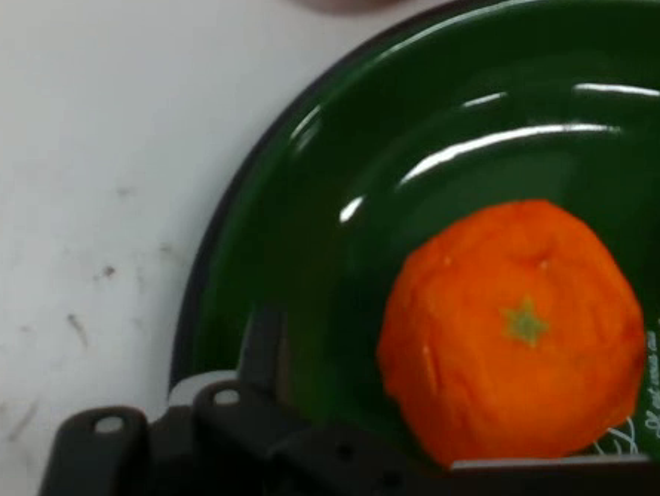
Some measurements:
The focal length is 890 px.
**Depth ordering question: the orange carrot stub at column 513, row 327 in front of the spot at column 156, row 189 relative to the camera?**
yes

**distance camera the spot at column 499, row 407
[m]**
0.181 m

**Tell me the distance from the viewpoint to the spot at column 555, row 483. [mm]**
115 mm

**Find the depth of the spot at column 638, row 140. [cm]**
25.5 cm

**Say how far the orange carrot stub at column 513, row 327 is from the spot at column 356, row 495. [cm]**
9.0 cm

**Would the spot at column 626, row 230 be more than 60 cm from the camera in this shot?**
no

